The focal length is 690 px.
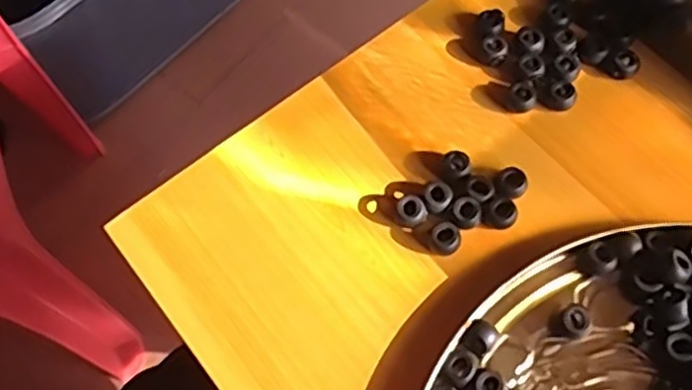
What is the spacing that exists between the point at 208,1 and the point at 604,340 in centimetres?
80.5

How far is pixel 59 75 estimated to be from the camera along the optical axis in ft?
2.757

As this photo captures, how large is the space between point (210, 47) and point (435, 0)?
67.3 cm

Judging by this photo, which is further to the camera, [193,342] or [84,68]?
[84,68]

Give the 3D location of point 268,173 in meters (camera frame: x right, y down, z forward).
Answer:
(-0.044, -0.012, 0.392)

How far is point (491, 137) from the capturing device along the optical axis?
1.313 feet

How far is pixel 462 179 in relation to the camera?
1.241 ft

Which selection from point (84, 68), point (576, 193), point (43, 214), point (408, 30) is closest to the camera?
point (576, 193)

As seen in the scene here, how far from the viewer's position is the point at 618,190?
1.263 ft

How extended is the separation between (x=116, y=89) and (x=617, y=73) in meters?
0.733

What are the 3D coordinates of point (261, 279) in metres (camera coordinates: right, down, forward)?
(-0.046, 0.046, 0.373)

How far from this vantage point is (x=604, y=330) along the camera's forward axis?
0.349m

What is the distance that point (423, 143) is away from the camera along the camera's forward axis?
1.315ft

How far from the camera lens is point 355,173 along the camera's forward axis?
15.48 inches

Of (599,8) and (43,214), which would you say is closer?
(599,8)

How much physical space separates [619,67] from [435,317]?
186 millimetres

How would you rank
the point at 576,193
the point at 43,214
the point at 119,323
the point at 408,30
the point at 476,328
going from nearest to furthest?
the point at 476,328, the point at 576,193, the point at 408,30, the point at 119,323, the point at 43,214

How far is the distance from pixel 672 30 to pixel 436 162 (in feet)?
0.508

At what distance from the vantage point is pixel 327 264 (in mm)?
374

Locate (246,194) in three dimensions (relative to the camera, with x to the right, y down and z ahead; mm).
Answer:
(-56, -1, 388)

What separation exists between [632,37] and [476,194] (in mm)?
142

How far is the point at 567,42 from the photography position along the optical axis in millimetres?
411

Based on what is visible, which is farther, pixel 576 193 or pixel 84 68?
pixel 84 68
